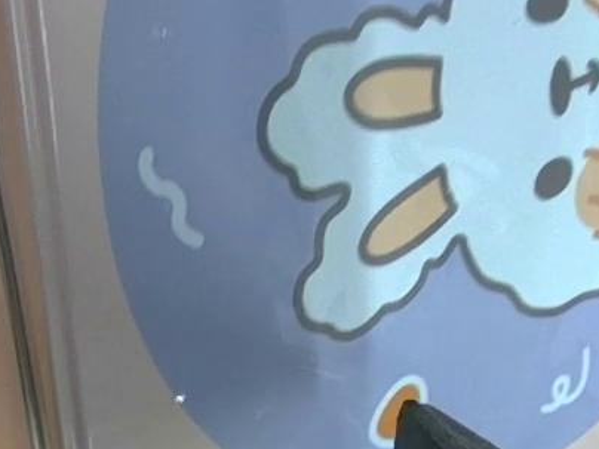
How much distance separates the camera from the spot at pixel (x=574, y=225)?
about 19.5 cm
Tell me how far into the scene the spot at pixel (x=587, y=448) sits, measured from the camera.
about 22.1 cm
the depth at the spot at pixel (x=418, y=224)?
about 16.9 cm
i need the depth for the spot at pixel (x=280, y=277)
about 15.4 cm
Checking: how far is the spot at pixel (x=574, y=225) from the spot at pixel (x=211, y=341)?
about 8.2 cm
